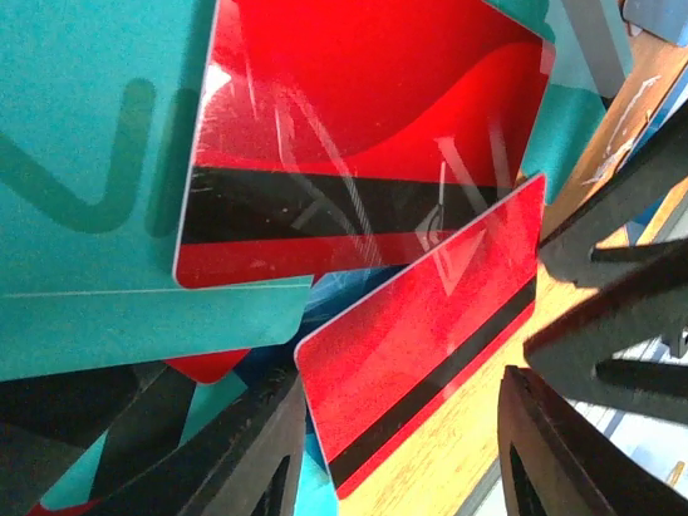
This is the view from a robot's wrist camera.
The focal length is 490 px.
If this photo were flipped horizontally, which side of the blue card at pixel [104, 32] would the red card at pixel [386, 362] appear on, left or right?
left

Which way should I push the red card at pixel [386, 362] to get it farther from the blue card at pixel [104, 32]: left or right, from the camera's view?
right

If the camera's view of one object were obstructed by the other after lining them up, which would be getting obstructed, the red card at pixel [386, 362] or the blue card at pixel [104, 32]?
the red card

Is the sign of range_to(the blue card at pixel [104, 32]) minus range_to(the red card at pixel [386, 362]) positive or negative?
negative

